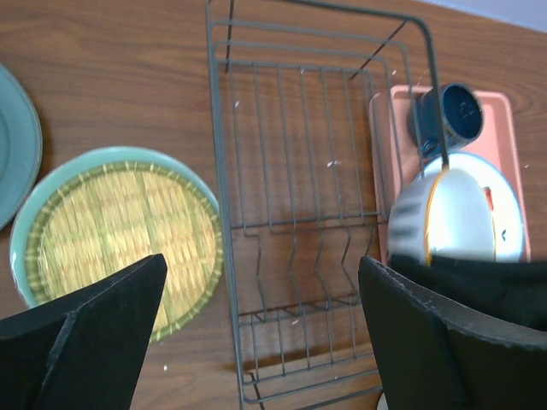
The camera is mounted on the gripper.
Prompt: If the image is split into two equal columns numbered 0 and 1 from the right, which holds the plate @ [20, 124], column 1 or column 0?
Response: column 1

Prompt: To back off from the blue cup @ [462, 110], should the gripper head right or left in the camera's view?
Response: left

